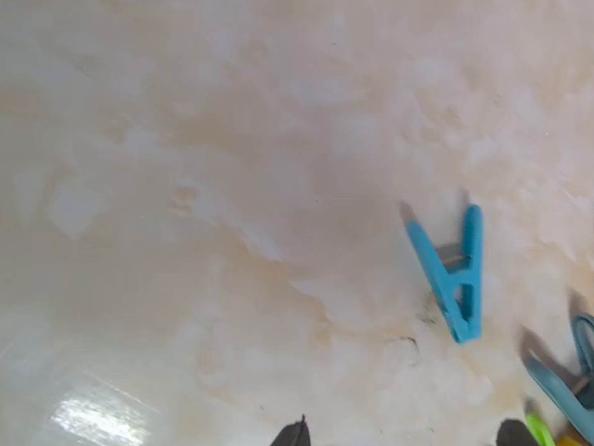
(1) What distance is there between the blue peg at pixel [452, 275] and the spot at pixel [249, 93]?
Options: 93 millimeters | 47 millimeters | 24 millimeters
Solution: 93 millimeters
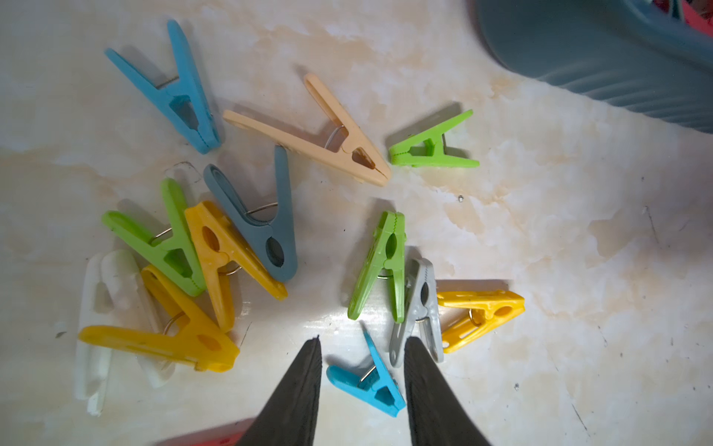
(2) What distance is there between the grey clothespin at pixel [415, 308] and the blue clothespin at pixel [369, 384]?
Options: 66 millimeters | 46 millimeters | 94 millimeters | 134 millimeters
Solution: 46 millimeters
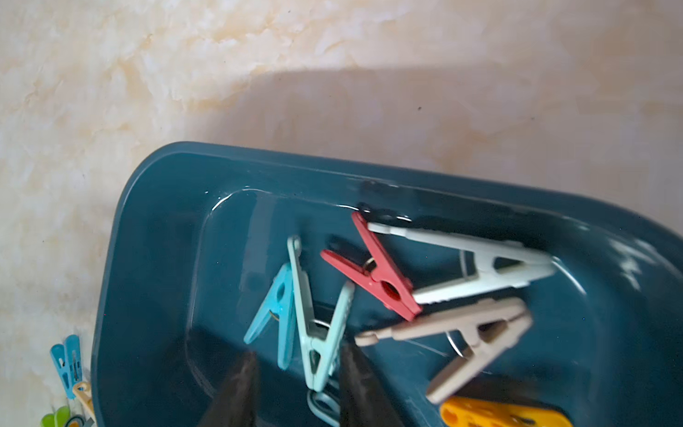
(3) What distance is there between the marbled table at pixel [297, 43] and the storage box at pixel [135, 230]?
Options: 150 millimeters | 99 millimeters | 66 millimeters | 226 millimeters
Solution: 150 millimeters
